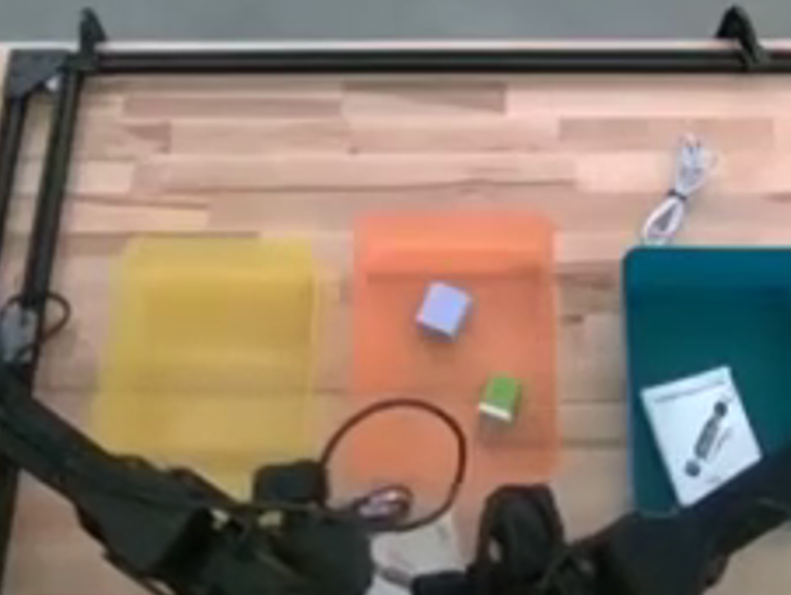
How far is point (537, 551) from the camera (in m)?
0.857
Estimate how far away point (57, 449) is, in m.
0.701
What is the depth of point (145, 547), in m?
0.752
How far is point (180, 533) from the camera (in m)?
0.767
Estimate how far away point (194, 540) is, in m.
0.774
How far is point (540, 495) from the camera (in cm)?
88.4
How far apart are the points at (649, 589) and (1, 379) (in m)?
0.430
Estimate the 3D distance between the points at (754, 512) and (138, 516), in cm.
40.4
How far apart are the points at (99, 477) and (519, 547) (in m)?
0.320
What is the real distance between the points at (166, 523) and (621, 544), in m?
0.308
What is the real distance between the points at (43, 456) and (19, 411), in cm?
3.6
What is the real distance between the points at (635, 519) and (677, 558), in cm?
3.6
